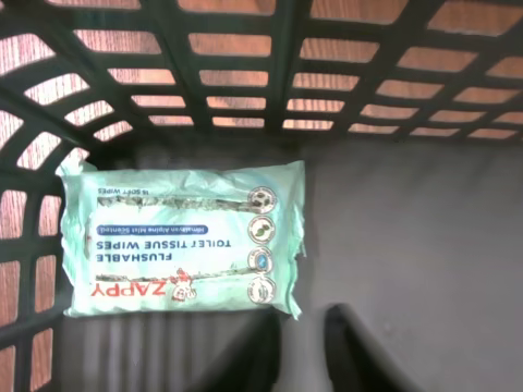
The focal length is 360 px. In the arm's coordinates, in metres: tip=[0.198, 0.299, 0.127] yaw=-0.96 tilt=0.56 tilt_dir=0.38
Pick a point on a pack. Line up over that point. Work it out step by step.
Pack: pixel (182, 237)
Going straight down, the gripper lands at: (281, 277)
Gap right in the image: about -0.048 m
Gap up in the image: about 0.020 m
Image right, in the arm's axes = (cos(yaw), sin(yaw)) = (cos(-0.96), sin(-0.96)) = (0.574, -0.819)
Image up, in the arm's axes = (-sin(yaw), cos(yaw)) = (0.819, 0.574)
Move = gap right * image right + gap up * image up = -0.048 * (0.574, -0.819) + 0.020 * (0.819, 0.574) = (-0.011, 0.051) m
Goal = tip + move = (0.198, 0.299) + (-0.011, 0.051) = (0.187, 0.350) m
Distance to move = sqrt((-0.011)^2 + 0.051^2) = 0.052 m
Lined up already (within 0.02 m)? 0.052 >= 0.02, so no
